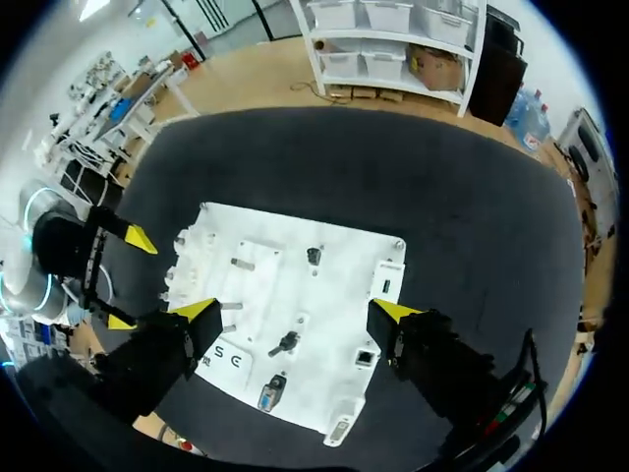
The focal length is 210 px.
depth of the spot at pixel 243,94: 164.8 centimeters.
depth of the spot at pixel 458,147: 23.7 centimeters.
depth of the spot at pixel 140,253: 32.2 centimeters.
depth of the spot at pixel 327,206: 25.8 centimeters.
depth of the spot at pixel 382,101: 120.1 centimeters.
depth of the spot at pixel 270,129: 33.4 centimeters.
